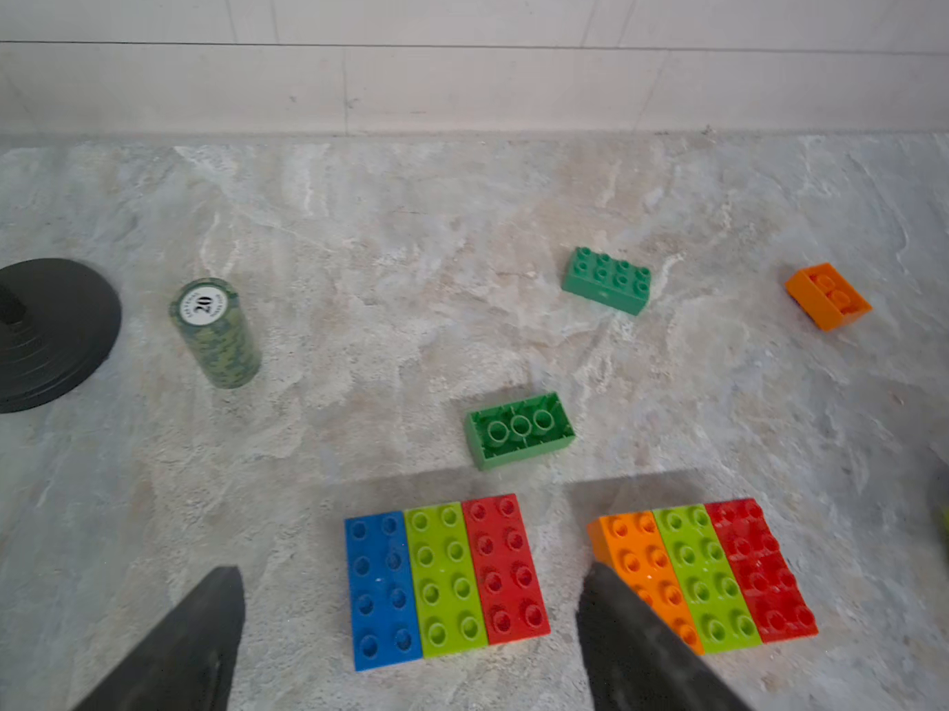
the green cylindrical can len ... 7.2 cm
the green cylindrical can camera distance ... 26.5 cm
